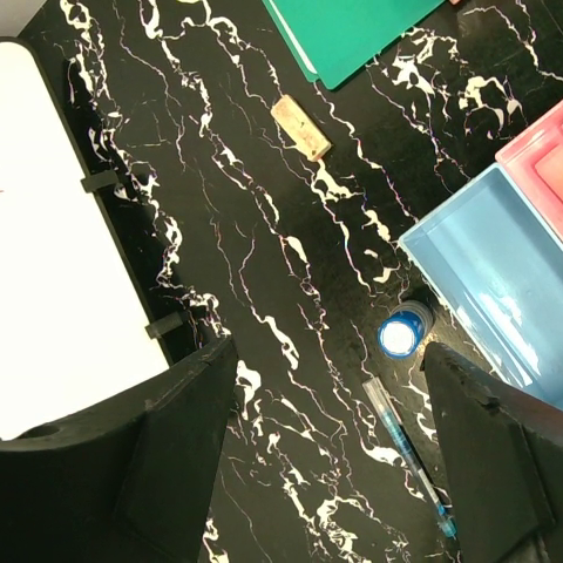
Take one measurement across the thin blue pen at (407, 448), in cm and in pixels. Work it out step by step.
Actual span ≈ 14.5 cm
Endpoints: (370, 380), (454, 535)
Apparent span = √((454 − 370)² + (535 − 380)²) = 176 px
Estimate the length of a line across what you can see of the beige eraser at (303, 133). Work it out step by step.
Actual span ≈ 5.7 cm
Endpoints: (277, 102), (322, 155)
Apparent span = √((322 − 277)² + (155 − 102)²) = 70 px
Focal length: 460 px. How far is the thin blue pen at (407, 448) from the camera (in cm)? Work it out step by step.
Distance from the camera = focal length × actual span ÷ apparent span = 460 × 14.5 ÷ 176 = 37.9 cm
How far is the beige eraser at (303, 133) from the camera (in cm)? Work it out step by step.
Distance from the camera = focal length × actual span ÷ apparent span = 460 × 5.7 ÷ 70 = 37.5 cm
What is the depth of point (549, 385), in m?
0.333
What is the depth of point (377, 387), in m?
0.375
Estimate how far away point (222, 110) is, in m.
0.394
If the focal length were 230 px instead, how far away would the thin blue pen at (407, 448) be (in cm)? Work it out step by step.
Distance from the camera = focal length × actual span ÷ apparent span = 230 × 14.5 ÷ 176 = 18.9 cm
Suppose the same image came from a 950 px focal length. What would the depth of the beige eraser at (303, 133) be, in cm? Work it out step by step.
Distance from the camera = focal length × actual span ÷ apparent span = 950 × 5.7 ÷ 70 = 77.4 cm
